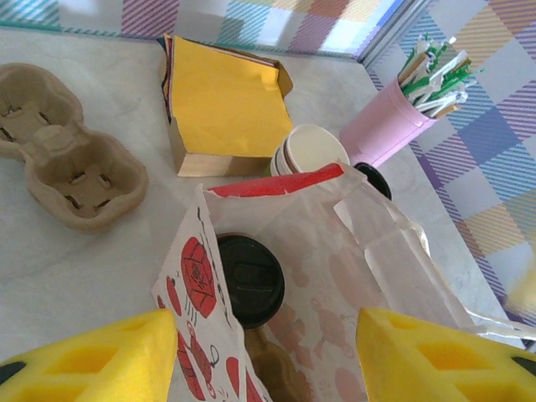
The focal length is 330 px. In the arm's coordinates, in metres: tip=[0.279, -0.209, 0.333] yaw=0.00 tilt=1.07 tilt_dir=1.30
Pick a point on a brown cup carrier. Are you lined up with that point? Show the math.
Brown cup carrier: at (67, 160)
Spot straight below the gripper: (131, 382)
Offset right in the image ≈ -0.113 m
Offset up in the image ≈ 0.210 m
Image right, in the arm's axes = (cos(yaw), sin(yaw)) = (cos(0.00), sin(0.00)) = (1.000, 0.000)
Image up, in the arm's axes = (-sin(yaw), cos(yaw)) = (0.000, 1.000)
Move = offset right × image right + offset up × image up = -0.113 × (1.000, 0.000) + 0.210 × (0.000, 1.000) = (-0.113, 0.210) m
Goal = tip + move = (0.279, -0.209) + (-0.113, 0.210) = (0.166, 0.001) m
Length of the move = √((-0.113)² + 0.210²) = 0.238 m
Lined up (within 0.02 m)? 0.238 ≥ 0.02, so no
